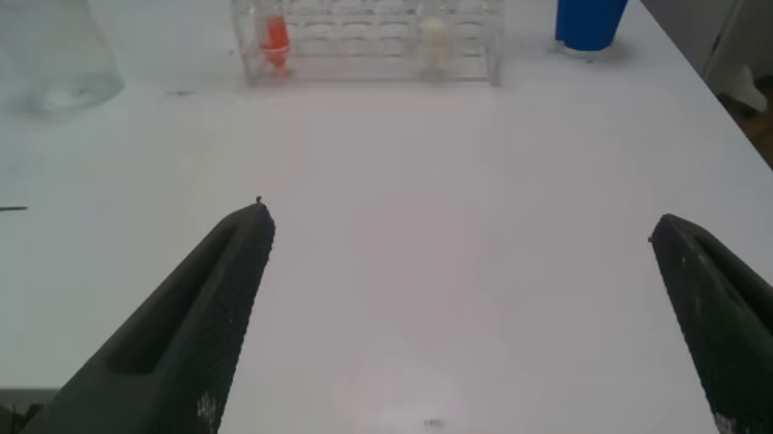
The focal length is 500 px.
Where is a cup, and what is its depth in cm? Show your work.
Pixel: (31, 0)
Edges: (9, 53), (86, 4)
Span in pixels = sqrt((86 - 9)**2 + (53 - 4)**2) = 91 px
True span ~ 7.3 cm
Depth = focal length * true span / span in pixels = 500 * 7.3 / 91 = 40.1 cm
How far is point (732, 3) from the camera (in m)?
1.42
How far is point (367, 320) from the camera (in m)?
0.29
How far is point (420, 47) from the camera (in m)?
0.46
